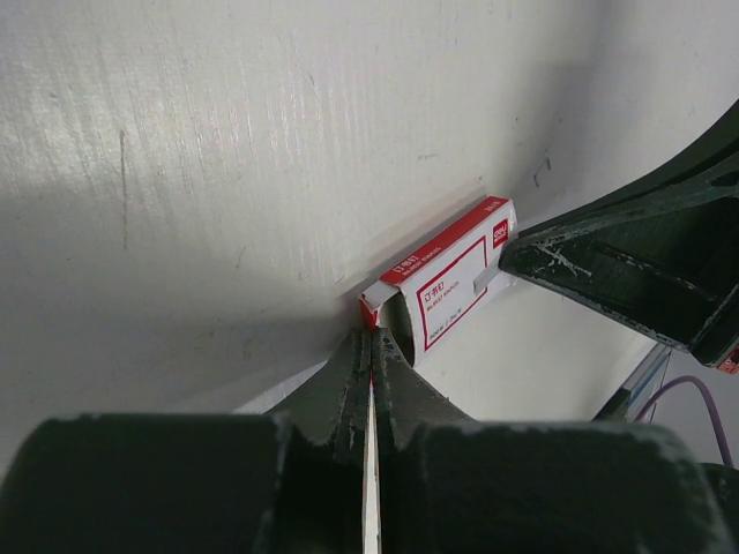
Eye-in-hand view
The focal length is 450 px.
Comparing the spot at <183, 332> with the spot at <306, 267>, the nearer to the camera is the spot at <183, 332>.
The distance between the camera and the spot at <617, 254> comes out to 174 mm.
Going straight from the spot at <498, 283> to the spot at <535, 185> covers 56 mm.
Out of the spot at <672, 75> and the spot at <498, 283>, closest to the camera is the spot at <498, 283>.
